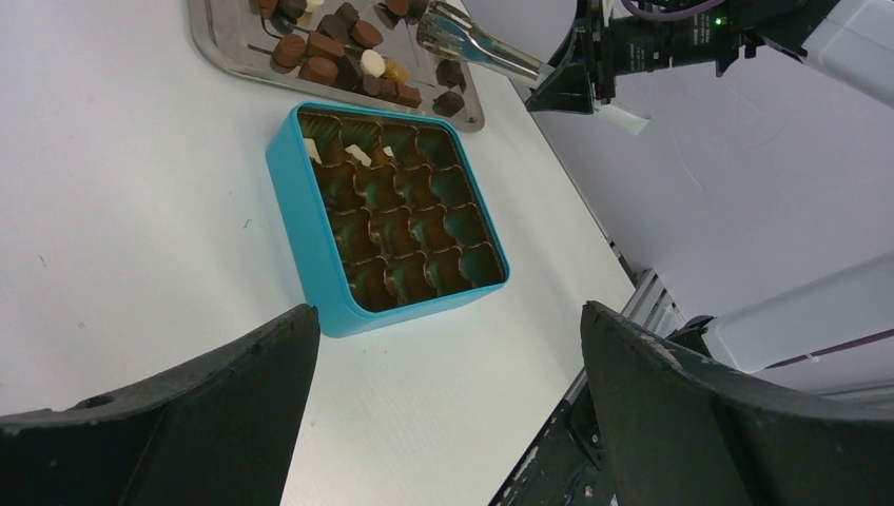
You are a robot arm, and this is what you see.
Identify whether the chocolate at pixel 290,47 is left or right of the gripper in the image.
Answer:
left
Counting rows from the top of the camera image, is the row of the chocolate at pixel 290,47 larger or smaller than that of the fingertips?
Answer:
smaller
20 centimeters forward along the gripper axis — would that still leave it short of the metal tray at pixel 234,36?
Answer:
yes
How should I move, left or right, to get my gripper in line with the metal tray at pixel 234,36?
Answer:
left
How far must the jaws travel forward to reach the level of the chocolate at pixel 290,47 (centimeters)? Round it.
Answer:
34 centimeters
